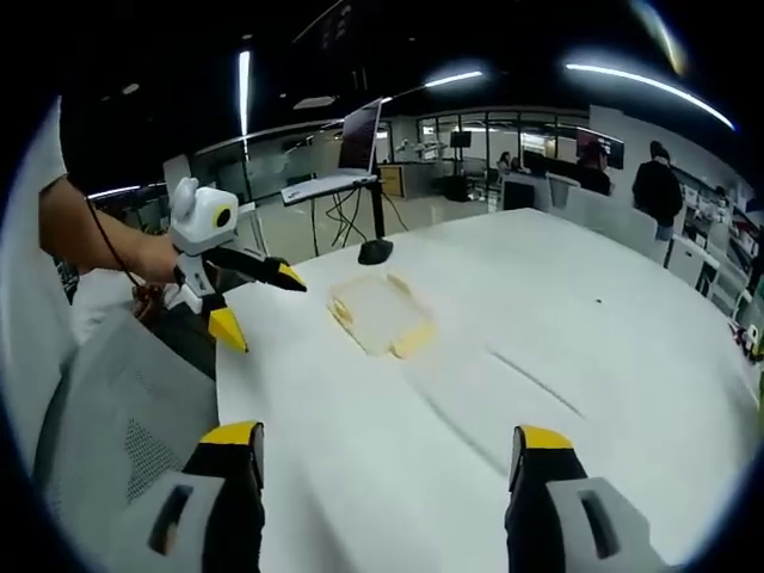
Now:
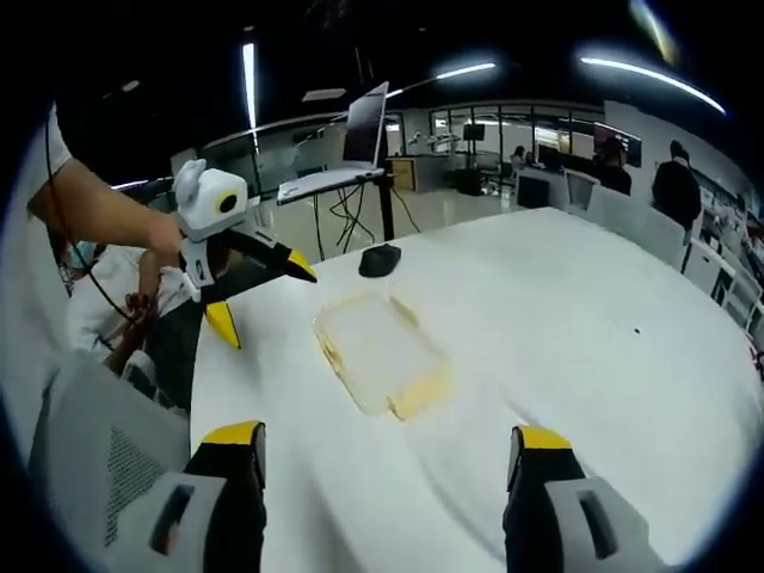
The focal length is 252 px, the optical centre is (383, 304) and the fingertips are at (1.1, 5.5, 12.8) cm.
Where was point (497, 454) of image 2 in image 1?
[483, 385]
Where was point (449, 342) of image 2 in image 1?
[438, 307]
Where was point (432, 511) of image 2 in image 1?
[429, 423]
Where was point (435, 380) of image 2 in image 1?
[427, 332]
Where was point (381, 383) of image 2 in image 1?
[382, 334]
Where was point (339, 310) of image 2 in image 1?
[345, 287]
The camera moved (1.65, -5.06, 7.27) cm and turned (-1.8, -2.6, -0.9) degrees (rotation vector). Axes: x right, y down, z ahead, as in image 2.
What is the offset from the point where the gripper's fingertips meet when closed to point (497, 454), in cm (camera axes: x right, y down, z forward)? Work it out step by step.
Match in image 1: (483, 385)
Lens distortion: too large to triangulate
Estimated depth: about 16.9 cm
Right of the camera: about 9.6 cm
Down from the camera: about 12.6 cm
Offset = (right, down, depth) - fingertips = (9.6, 12.6, 16.9) - (1.1, 5.5, 12.8) = (8.5, 7.1, 4.1) cm
Between the fingers? no
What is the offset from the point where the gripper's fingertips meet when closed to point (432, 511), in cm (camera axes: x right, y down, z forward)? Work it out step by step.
Match in image 1: (429, 423)
Lens distortion: too large to triangulate
Estimated depth: about 13.9 cm
Right of the camera: about 3.7 cm
Down from the camera: about 15.6 cm
Offset = (right, down, depth) - fingertips = (3.7, 15.6, 13.9) - (1.1, 5.5, 12.8) = (2.6, 10.1, 1.1) cm
Between the fingers? no
